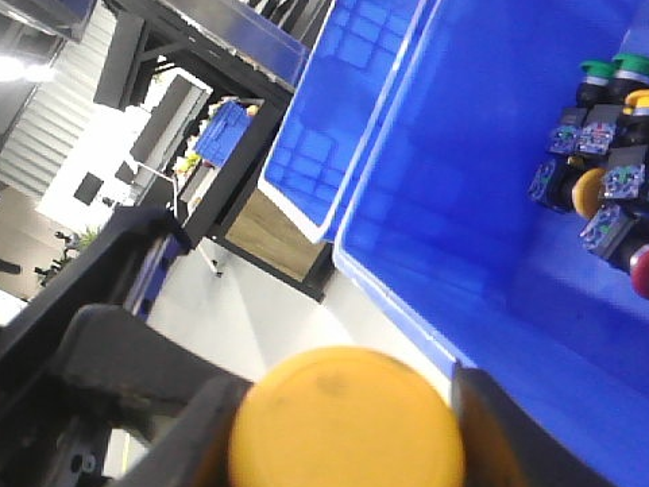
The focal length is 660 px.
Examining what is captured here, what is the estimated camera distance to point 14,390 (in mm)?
158

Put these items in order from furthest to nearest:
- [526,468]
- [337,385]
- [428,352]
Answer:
[428,352], [337,385], [526,468]

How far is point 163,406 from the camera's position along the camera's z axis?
0.15 meters

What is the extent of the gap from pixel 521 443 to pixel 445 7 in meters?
0.48

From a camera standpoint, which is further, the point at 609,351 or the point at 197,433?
the point at 609,351

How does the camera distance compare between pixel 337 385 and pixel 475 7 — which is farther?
pixel 475 7

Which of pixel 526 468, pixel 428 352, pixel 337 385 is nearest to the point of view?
pixel 526 468

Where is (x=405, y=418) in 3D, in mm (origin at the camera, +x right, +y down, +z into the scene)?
(12, 26, 99)

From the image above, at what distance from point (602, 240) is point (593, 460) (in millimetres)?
227

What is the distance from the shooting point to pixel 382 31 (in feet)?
3.09

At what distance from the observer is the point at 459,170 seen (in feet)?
1.77

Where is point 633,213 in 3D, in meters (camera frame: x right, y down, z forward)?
(0.208, -0.020, 0.446)

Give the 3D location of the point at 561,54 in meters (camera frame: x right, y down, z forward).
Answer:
(0.193, -0.154, 0.541)

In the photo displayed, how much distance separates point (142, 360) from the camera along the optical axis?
0.513 feet

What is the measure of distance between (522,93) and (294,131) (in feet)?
1.54

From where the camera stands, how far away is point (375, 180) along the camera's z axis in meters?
0.53

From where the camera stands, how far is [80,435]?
16.8 cm

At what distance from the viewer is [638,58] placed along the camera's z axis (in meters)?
0.48

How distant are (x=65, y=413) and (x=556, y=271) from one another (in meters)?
0.43

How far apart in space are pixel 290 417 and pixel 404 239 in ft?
1.48

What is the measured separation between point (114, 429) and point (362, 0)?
33.84 inches

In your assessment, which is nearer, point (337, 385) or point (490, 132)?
point (337, 385)

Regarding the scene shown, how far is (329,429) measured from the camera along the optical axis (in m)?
0.10
